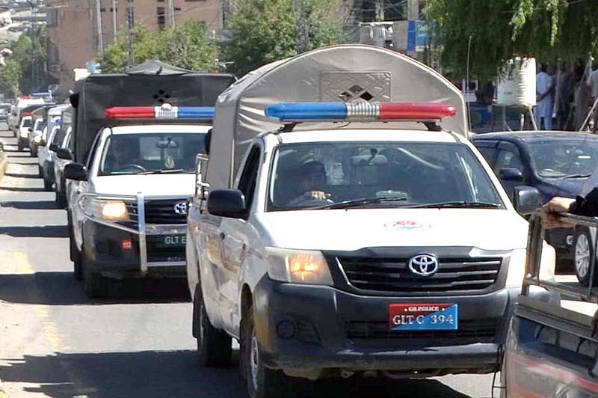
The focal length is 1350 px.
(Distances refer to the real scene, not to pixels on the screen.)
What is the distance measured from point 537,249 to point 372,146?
3.70m

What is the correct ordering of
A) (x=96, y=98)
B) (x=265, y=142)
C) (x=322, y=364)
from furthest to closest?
1. (x=96, y=98)
2. (x=265, y=142)
3. (x=322, y=364)

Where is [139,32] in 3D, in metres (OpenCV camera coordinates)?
(-8.85, -9.22, 75.12)

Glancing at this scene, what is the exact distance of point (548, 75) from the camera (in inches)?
1182

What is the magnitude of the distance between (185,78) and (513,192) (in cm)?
973

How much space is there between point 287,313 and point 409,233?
915mm

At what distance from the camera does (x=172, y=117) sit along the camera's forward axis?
16.3 metres

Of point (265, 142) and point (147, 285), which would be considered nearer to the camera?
point (265, 142)

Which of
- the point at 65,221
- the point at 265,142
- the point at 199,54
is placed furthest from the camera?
the point at 199,54

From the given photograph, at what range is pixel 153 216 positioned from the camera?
14.8 m

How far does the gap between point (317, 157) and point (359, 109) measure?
0.61m

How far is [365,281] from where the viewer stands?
8.05 metres

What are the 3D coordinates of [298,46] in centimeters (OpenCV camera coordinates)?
(-1, -511, 4553)

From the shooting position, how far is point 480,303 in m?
8.07

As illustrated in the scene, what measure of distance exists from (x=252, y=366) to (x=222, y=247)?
123 cm

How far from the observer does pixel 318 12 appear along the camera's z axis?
47.8 metres

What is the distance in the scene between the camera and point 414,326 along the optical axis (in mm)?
8016

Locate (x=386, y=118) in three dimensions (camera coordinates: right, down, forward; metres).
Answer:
(0.64, -0.58, 9.84)

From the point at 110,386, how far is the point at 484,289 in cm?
321

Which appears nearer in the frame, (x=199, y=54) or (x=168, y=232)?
(x=168, y=232)

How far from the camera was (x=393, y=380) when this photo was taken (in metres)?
10.0

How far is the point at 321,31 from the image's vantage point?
47125mm
